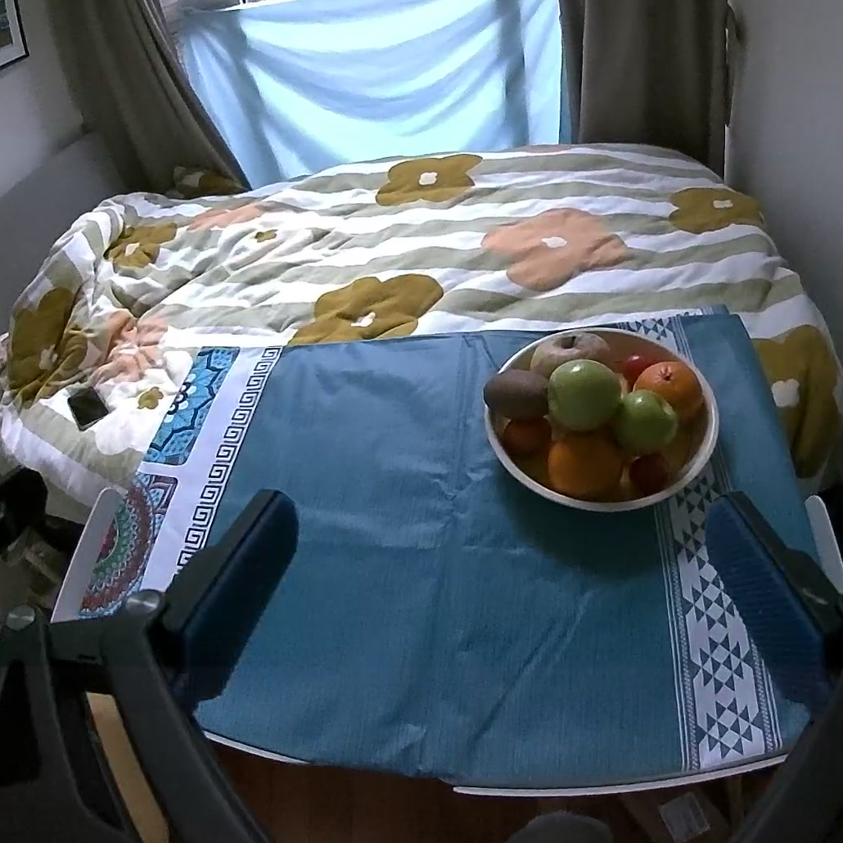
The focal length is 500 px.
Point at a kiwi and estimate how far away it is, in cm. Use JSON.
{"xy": [516, 392], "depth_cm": 39.7}
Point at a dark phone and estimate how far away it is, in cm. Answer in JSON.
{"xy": [88, 407], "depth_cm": 78.3}
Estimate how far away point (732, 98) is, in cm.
126.0
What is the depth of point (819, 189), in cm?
94.2
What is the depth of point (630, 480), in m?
0.377
